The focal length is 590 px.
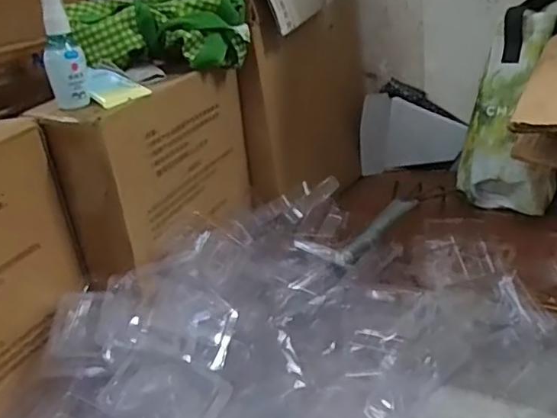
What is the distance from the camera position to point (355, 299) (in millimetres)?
604

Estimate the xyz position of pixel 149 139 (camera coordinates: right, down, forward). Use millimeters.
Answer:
(-138, -75, 627)

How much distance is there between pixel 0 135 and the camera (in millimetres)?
566

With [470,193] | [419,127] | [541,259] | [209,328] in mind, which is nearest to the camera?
[209,328]

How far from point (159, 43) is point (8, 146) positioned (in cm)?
24.7

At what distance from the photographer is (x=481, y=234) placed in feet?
2.788

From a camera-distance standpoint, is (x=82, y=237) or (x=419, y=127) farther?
(x=419, y=127)

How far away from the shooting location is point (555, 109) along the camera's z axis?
1.747 ft

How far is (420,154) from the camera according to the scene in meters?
1.067

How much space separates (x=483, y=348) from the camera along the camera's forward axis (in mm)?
605

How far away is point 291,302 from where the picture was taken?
0.638m

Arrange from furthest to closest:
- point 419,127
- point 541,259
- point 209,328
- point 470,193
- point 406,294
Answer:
point 419,127 → point 470,193 → point 541,259 → point 406,294 → point 209,328

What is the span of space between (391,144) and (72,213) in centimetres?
62.9

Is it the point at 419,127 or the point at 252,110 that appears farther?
the point at 419,127

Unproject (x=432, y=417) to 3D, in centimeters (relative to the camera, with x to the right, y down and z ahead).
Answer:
(13.7, 18.6, 53.4)

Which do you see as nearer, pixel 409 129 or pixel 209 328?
pixel 209 328

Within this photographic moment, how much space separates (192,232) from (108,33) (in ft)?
0.844

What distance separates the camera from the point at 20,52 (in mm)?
781

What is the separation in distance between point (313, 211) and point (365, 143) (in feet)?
1.194

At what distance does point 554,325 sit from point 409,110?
513mm

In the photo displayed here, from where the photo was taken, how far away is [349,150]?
41.07 inches

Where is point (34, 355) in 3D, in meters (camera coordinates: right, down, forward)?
(-0.247, 0.148, 0.596)

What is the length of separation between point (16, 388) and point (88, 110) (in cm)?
28.6
